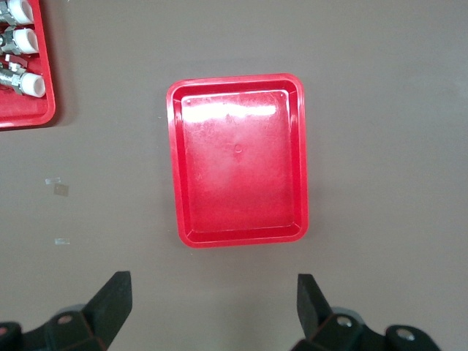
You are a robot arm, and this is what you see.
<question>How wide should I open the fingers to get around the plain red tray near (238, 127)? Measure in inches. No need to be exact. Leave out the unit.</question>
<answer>10</answer>
